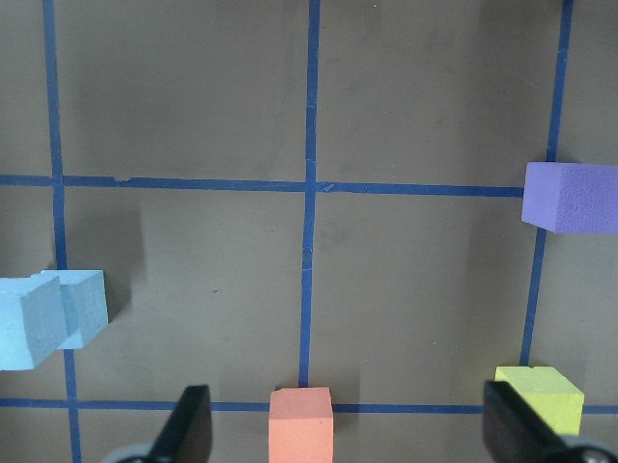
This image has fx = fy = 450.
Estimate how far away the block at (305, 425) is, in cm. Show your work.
Real span ≈ 6.0 cm
Edges: (268, 425), (332, 425)
Apparent span = 332 - 268 = 64 px
Distance from the camera = focal length * real span / apparent span = 450 * 6.0 / 64 = 42.2 cm
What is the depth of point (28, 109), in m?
0.422
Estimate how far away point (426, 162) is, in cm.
44.1
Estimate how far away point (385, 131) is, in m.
0.435
